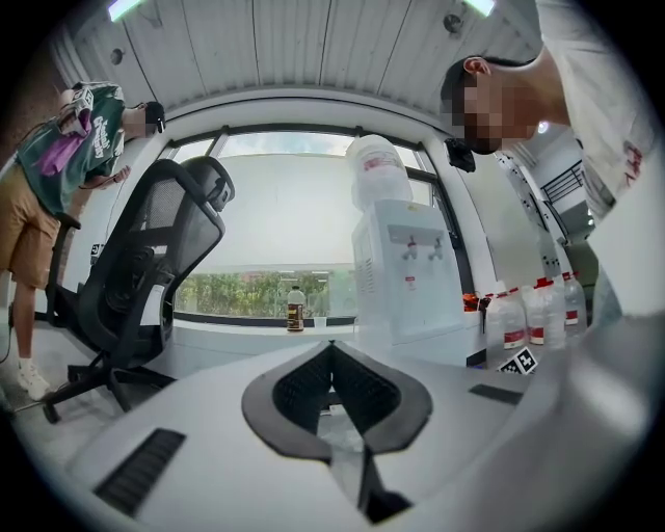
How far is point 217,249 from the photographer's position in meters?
1.073

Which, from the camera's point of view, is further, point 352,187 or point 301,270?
point 301,270

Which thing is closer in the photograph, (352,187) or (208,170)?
(208,170)

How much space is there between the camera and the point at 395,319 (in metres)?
0.394

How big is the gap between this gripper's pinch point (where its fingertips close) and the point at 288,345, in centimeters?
66.9

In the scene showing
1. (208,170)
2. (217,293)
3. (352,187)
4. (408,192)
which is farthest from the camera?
(217,293)

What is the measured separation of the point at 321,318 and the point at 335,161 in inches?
59.68

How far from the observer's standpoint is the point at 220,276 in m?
1.042

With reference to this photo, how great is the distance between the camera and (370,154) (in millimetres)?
629

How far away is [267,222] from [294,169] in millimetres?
627

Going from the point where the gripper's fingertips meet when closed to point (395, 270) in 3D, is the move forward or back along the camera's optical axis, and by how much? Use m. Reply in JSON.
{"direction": "forward", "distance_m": 0.343}

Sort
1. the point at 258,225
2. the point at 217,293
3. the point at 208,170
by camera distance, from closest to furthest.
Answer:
1. the point at 208,170
2. the point at 217,293
3. the point at 258,225

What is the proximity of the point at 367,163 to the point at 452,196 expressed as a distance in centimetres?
139.1

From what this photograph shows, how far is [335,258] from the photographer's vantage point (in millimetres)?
1190

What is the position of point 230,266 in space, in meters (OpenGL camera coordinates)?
(-0.767, -0.009, -1.063)

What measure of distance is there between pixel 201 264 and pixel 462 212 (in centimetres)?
242.0

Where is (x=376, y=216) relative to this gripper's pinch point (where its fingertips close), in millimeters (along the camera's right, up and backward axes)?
(133, 208, -363)

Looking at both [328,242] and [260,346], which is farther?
[328,242]

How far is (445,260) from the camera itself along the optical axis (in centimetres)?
49.1

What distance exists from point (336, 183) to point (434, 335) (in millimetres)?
1412

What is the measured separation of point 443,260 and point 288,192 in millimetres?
1273

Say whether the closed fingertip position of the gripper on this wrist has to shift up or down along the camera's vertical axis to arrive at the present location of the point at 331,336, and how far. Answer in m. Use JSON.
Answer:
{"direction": "down", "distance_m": 0.278}

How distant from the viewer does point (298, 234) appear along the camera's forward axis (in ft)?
3.940

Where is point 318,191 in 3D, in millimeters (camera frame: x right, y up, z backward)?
(-120, 661, -1324)

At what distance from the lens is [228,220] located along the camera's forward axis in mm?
1141

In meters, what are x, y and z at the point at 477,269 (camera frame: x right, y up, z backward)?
(1.334, -0.039, -1.134)

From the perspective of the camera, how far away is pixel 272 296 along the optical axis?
107.2 centimetres
